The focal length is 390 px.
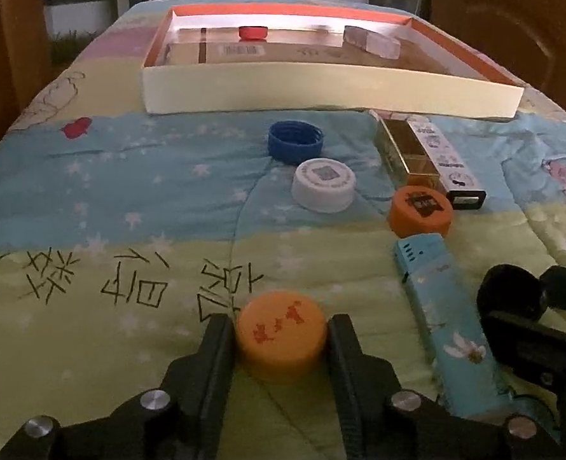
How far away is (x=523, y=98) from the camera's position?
1.139ft

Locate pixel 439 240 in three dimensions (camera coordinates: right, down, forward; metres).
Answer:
(0.065, 0.005, 0.153)

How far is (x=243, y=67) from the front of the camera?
0.739 ft

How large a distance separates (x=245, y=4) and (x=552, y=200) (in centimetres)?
36.8

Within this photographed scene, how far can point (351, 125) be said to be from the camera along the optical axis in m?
0.240

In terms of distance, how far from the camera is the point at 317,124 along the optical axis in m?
0.237

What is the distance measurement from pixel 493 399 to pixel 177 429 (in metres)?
0.096

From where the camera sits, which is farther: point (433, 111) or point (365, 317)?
point (433, 111)

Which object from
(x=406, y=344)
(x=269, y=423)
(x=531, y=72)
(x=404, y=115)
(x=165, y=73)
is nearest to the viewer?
(x=269, y=423)

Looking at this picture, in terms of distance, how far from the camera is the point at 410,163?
0.613 ft

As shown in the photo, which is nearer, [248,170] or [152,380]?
[152,380]

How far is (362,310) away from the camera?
0.453ft

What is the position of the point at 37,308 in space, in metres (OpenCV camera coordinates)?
(-0.091, 0.029, 0.122)

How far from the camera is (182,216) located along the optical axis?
0.546ft

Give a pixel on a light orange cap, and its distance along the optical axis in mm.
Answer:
[280, 343], 112 mm

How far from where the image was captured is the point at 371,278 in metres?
0.150

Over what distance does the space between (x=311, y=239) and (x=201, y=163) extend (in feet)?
0.243

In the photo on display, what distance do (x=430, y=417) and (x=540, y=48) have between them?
0.869m
